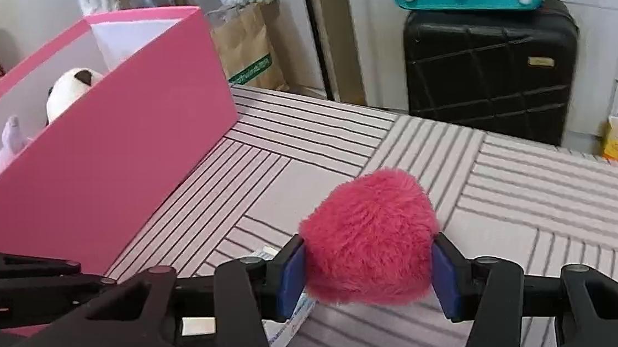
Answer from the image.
Splitting the image down the middle and listing items per half, on which half's list, left or right, does the pink box at pixel (95,173) not appear?
Right.
For the longest reach from an image edge to the pink box at pixel (95,173), should the arm enter from the right or left edge?
Right.
